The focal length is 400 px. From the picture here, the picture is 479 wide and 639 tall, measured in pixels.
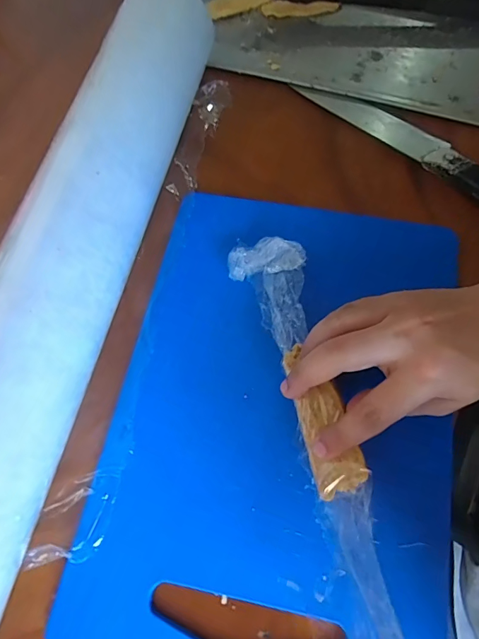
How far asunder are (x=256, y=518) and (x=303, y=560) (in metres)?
0.04

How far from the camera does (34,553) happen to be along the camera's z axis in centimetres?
26.8

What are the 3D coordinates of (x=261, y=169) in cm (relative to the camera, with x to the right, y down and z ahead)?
(2.2, -14.1, 37.1)

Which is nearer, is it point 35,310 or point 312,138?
point 35,310

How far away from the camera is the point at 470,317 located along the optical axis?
22.9cm

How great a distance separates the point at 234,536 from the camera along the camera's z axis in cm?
26.6

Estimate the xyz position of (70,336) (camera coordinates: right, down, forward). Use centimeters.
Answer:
(-10.5, 1.0, 25.9)

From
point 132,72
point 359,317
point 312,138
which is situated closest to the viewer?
point 359,317

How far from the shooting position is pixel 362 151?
0.36 metres

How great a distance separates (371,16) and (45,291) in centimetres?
44.4

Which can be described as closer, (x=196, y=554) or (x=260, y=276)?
(x=196, y=554)

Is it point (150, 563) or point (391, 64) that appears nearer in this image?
point (150, 563)

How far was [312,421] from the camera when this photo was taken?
10.43 inches

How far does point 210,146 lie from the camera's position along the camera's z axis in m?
0.38

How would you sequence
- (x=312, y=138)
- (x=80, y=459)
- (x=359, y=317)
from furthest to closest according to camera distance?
(x=312, y=138) > (x=80, y=459) > (x=359, y=317)

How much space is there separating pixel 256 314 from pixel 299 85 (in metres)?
0.25

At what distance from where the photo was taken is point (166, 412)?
291 mm

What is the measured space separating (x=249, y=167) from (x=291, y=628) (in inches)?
13.98

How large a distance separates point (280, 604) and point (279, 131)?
0.39 meters

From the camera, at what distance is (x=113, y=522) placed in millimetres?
273

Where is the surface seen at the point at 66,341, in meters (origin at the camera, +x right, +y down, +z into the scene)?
(-0.106, 0.013, 0.257)

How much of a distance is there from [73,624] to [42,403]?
0.14 m

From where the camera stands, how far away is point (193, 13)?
0.36 metres
